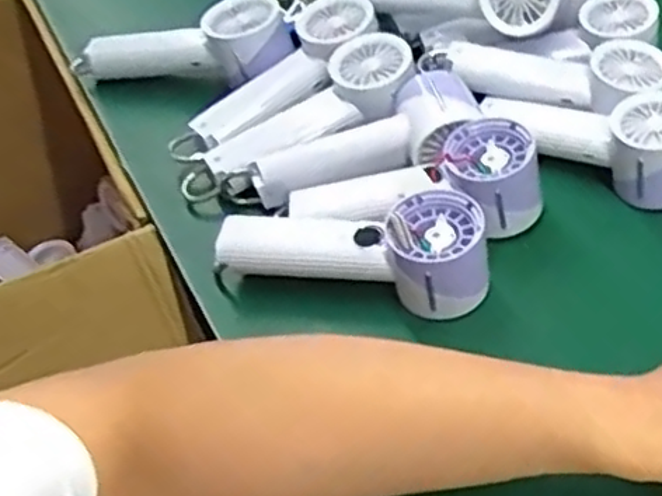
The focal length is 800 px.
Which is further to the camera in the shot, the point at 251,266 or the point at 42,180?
the point at 42,180

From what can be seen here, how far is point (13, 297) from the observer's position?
0.624 m

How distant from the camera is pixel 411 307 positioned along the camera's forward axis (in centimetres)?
53.0

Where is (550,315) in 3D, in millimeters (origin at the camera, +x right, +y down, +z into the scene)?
(164, 51, 576)

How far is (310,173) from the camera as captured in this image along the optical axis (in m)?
0.600

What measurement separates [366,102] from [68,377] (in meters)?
0.311

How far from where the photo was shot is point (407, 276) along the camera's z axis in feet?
1.640

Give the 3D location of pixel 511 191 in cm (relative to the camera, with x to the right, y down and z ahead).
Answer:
(12.4, -3.9, 53.3)

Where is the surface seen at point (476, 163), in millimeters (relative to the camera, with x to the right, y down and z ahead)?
(103, -60, 554)

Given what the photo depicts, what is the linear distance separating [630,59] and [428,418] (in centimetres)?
36.7

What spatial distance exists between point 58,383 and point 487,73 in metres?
0.390

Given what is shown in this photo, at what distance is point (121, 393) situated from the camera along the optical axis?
40.0 centimetres

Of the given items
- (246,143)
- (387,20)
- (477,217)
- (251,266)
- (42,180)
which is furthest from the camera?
(42,180)

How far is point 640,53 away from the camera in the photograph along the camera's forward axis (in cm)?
59.0

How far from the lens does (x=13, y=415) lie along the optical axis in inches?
13.84

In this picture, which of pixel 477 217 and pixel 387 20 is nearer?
pixel 477 217

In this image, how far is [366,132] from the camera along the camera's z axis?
0.601 meters

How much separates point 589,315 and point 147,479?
1.096 feet

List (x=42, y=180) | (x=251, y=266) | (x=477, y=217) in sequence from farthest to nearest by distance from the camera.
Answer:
(x=42, y=180)
(x=251, y=266)
(x=477, y=217)

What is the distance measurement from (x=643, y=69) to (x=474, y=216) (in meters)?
0.206

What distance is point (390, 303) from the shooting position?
556 millimetres

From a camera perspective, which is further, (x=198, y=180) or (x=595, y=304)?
(x=198, y=180)
